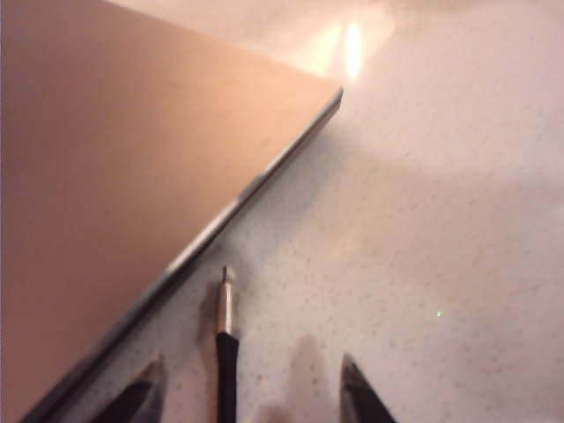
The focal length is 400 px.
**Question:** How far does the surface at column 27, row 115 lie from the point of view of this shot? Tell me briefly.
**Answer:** Around 17.5 centimetres.

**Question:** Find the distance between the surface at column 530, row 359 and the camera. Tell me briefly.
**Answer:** About 13.4 centimetres.

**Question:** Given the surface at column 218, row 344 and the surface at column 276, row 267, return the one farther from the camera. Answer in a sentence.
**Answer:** The surface at column 276, row 267 is further.

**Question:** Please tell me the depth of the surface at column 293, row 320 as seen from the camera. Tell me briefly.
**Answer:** 14.0 centimetres or so.

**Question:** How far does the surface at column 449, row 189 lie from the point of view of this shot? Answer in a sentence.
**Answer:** The depth is 18.4 centimetres.

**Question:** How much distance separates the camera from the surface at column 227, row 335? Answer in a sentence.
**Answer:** That's 13.5 centimetres.

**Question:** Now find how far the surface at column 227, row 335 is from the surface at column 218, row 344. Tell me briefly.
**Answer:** Close to 0.4 centimetres.

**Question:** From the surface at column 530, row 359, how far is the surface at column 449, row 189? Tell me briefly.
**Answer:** Looks like 7.8 centimetres.

